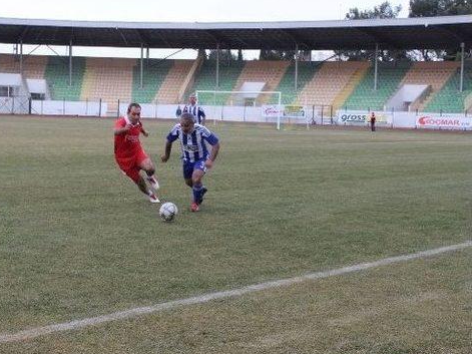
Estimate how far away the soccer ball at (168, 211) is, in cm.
989.8
